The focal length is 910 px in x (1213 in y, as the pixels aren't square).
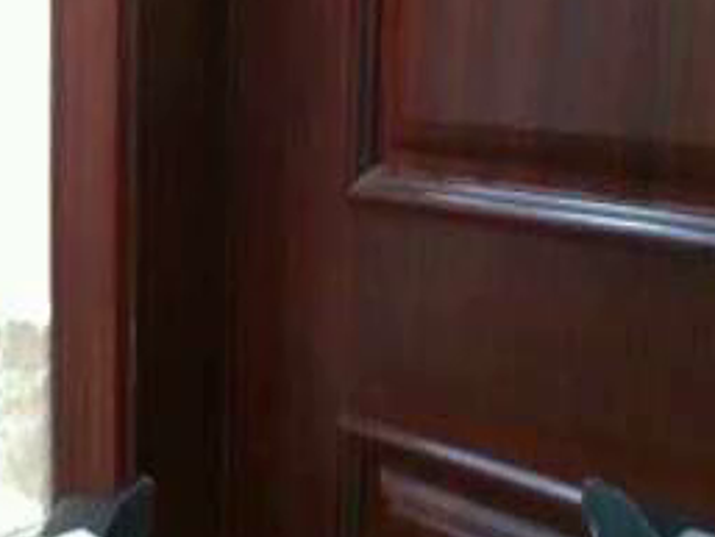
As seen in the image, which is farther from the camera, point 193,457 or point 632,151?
point 193,457

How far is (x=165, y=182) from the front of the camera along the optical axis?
649 millimetres

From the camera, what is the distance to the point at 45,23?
27.30 inches

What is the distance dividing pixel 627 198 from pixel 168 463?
14.23 inches

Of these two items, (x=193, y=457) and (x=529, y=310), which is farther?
(x=193, y=457)

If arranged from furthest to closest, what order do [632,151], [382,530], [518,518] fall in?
[382,530] > [518,518] > [632,151]

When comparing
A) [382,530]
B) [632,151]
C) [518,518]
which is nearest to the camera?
[632,151]

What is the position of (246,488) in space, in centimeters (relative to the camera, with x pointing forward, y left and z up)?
(71.7, 9.0, -12.9)

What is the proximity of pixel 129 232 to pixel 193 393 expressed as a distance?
115mm

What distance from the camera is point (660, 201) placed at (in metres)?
0.52

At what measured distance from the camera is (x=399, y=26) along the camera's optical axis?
0.61m

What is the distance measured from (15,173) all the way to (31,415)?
0.15 m

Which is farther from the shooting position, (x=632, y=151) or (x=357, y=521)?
(x=357, y=521)

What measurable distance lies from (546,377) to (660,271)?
8.7 centimetres

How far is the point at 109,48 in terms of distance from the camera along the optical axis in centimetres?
60.8

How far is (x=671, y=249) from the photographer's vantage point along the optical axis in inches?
20.54

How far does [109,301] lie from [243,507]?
174 millimetres

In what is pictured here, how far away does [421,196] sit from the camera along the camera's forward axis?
2.005 feet

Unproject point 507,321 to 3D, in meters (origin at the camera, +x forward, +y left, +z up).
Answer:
(0.584, -0.094, -0.024)

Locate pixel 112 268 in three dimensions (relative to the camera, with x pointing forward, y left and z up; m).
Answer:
(0.629, 0.173, 0.001)

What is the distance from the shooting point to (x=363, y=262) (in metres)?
0.64

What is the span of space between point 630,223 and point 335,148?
0.694 ft

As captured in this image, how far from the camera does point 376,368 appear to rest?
25.23 inches
